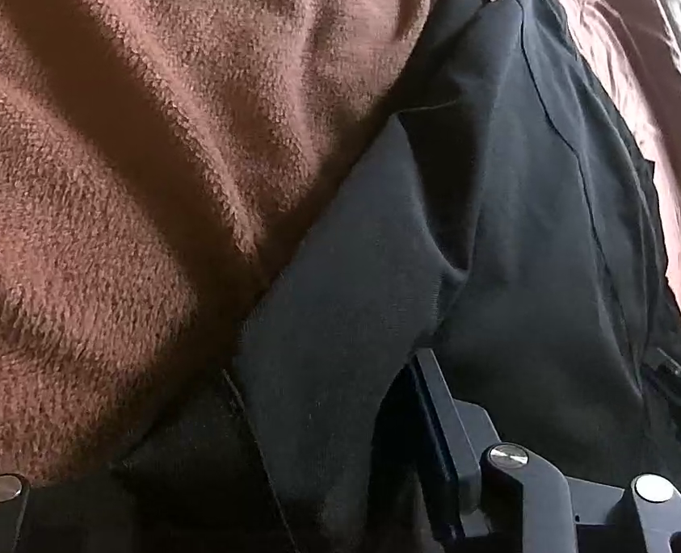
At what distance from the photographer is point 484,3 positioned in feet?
0.64

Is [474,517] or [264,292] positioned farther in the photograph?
[264,292]

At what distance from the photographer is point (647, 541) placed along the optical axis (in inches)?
2.26

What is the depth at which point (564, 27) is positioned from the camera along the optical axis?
23.1 cm

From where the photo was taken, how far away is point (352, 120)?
0.14 metres

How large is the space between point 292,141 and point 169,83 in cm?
3.6

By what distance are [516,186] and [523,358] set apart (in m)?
0.06

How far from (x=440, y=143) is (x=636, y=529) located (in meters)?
0.11

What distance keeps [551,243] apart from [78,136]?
16.1 centimetres

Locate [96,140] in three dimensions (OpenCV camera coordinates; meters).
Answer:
(-0.049, -0.026, 0.088)

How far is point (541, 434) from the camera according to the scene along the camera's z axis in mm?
161

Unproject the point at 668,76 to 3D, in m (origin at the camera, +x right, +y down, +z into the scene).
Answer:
(0.520, -0.297, 0.603)

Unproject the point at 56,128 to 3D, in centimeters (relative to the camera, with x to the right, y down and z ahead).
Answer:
(-5.6, -2.8, 8.2)

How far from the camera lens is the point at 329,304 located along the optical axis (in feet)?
0.35

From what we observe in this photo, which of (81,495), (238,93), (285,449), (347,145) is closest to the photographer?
(81,495)

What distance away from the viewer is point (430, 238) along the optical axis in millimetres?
123

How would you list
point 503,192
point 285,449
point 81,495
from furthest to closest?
1. point 503,192
2. point 285,449
3. point 81,495

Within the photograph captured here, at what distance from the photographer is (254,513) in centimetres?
8.6

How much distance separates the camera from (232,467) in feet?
0.29

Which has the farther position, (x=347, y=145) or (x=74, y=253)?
(x=347, y=145)

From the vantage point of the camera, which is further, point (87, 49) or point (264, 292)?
point (264, 292)

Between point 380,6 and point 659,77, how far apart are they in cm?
68.3

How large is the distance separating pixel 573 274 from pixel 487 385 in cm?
6.5
